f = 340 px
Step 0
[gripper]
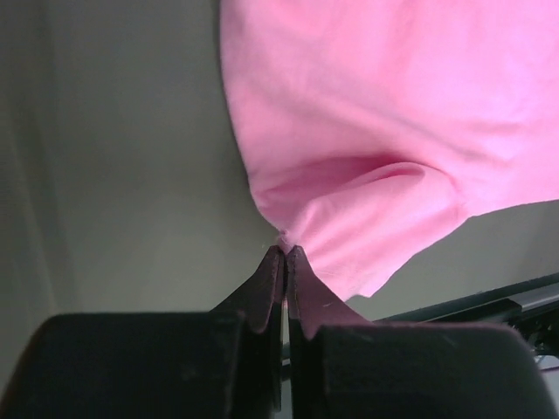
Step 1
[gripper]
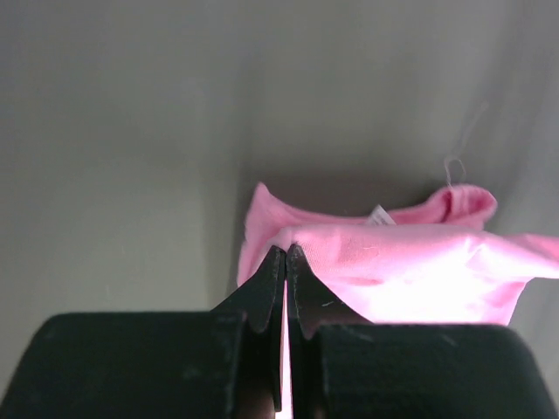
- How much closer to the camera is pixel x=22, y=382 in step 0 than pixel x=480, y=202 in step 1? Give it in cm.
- 23.4 centimeters
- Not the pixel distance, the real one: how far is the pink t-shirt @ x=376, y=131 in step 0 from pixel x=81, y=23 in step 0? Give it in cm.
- 16.0 centimeters
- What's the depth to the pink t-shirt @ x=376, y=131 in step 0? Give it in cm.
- 21.1 centimeters
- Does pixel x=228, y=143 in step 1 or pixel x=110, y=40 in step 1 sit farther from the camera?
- Pixel x=228, y=143 in step 1
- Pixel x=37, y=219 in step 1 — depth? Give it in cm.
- 15.3 centimeters
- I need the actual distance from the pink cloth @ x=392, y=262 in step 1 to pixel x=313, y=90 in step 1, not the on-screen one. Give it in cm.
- 10.0 centimeters
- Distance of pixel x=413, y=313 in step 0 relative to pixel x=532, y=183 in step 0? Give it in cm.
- 16.3 centimeters
